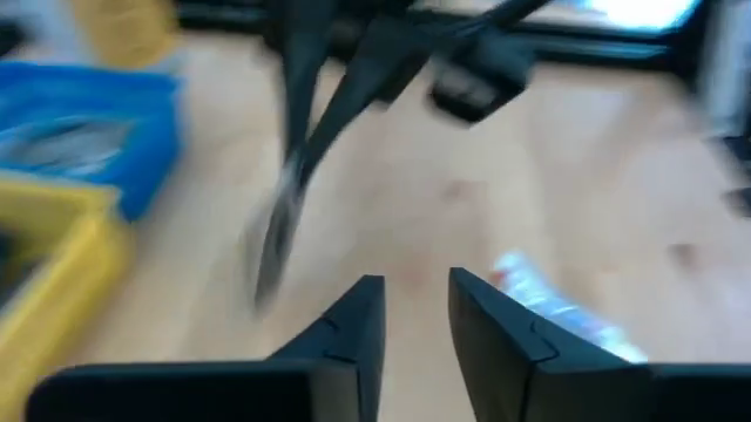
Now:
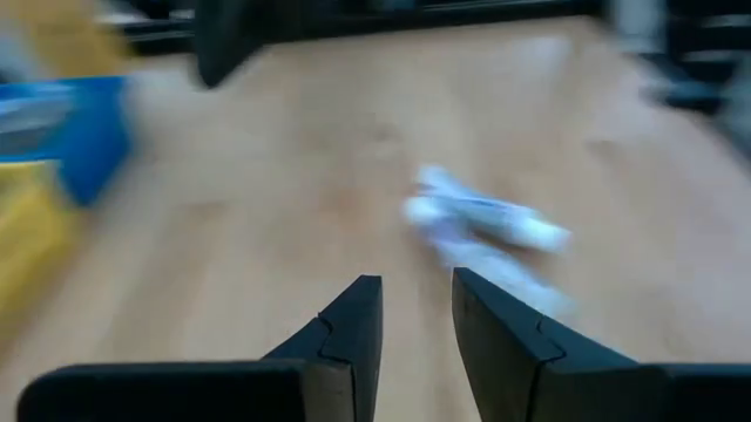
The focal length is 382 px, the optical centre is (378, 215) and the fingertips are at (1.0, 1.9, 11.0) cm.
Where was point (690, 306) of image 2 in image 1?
out of view
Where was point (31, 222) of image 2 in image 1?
[90, 255]
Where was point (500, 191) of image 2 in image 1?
[577, 289]
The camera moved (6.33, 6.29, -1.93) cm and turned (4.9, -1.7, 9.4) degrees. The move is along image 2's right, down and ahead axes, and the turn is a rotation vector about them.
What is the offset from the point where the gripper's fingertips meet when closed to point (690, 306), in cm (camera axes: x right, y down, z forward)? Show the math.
Match in image 1: out of view, so can't triangulate
Estimated depth ≈ 18.8 cm
Right of the camera ≈ 15.6 cm
Down from the camera ≈ 4.5 cm
Offset = (right, down, depth) − fingertips = (15.6, 4.5, 18.8) − (1.0, 1.9, 11.0) = (14.6, 2.6, 7.8) cm
Between the fingers? no
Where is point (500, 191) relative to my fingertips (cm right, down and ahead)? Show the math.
Match in image 1: (577, 289)
Lens distortion: small
Corrected for the turn = (577, 289) rotated by (-4.9, 1.7, -9.4) degrees = (608, 289)
Disparity in x = 608 − 500 = 108 px
Pixels from centre = 608 − 378 = 230 px
Depth = (focal length × move right − pixels from centre × move ahead) / disparity = (382 × 6.33 − 230 × (-1.93)) / 108 = (2418.06 − (-443.9)) / 108 = 2861.96 / 108 = 26.5 cm
Right of the camera = (x − centre x) × depth / focal length = (500 − 378) × 26.5 / 382 = 8.5 cm
Down from the camera = (y − centre y) × depth / focal length = (191 − 215) × 26.5 / 382 = -1.7 cm
Offset = (right, down, depth) − fingertips = (8.5, -1.7, 26.5) − (1.0, 1.9, 11.0) = (7.5, -3.6, 15.5) cm
Between the fingers? no
